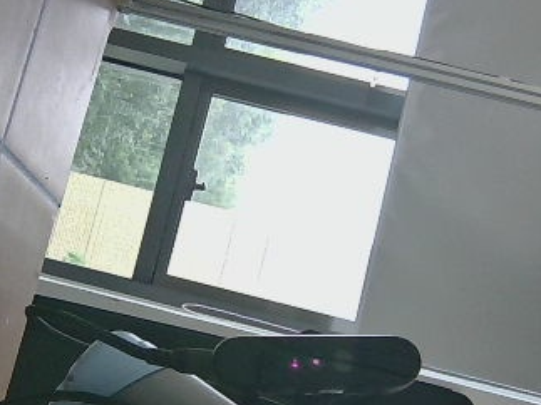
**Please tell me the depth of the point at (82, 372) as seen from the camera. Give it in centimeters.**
Roughly 45.3 centimeters

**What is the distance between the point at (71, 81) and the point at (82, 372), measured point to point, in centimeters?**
Roughly 81.5 centimeters

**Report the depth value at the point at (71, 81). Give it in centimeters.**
Roughly 119.0 centimeters

